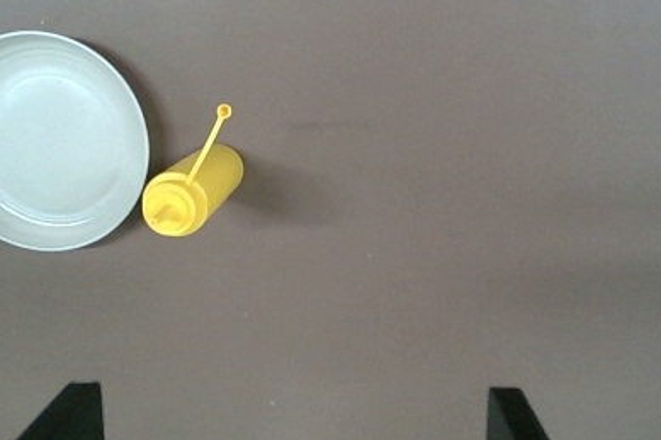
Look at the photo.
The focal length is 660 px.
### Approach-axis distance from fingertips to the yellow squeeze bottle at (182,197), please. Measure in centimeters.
29.1

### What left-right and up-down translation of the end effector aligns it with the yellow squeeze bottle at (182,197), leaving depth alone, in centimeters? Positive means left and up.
(9.7, 0.2)

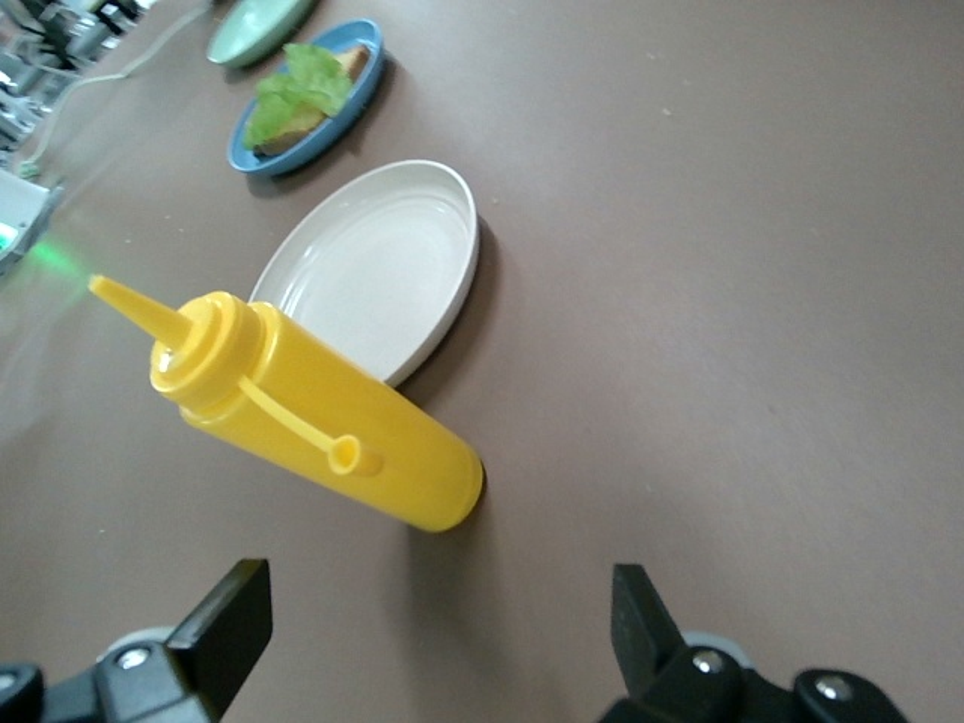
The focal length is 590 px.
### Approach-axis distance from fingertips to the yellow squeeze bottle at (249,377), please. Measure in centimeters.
2.0

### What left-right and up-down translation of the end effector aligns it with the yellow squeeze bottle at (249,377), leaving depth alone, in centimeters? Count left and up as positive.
(6.1, 5.4)

